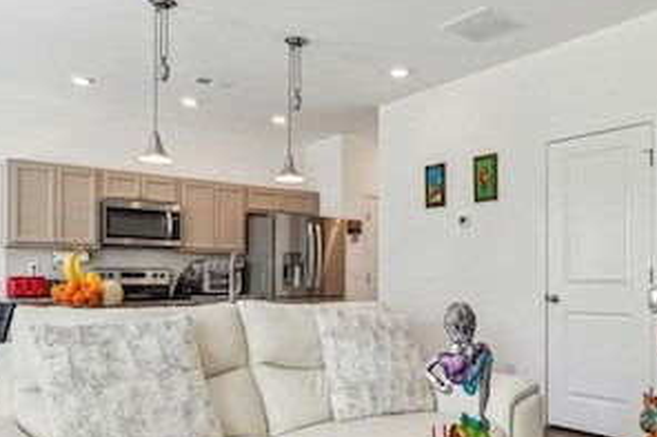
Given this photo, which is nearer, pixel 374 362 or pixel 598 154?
pixel 374 362

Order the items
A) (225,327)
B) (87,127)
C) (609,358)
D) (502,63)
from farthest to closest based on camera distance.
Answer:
(87,127), (502,63), (609,358), (225,327)

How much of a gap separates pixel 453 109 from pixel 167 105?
8.84ft

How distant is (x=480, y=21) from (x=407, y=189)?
1.80 metres

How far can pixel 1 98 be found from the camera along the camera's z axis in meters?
5.76

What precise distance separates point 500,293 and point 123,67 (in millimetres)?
3324

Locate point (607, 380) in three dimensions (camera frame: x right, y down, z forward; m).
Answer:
(1.81, 1.05, 3.80)

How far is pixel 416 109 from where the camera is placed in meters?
5.41

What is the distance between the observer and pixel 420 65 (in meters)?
4.73

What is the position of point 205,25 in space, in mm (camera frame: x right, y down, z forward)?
(-761, -1200, 4165)

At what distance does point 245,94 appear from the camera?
5.57m

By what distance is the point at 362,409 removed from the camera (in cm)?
250

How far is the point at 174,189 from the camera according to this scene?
20.9 feet

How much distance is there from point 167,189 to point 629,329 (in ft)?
14.5

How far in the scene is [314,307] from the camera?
284 centimetres

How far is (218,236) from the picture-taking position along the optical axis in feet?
21.5

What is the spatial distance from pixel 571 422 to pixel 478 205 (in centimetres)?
175

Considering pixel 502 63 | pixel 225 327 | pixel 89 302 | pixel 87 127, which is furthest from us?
pixel 87 127

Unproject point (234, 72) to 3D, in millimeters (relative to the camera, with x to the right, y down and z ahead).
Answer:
(-705, -1103, 5009)

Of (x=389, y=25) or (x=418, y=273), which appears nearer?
(x=389, y=25)

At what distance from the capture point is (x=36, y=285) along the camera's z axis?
5371 millimetres

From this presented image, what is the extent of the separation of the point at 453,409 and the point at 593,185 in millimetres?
2150

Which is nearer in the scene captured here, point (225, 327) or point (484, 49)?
point (225, 327)
